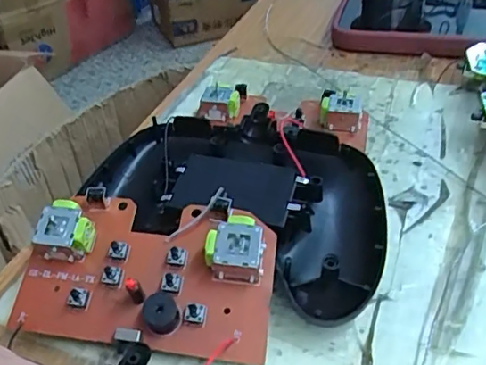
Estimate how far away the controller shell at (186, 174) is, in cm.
23.4
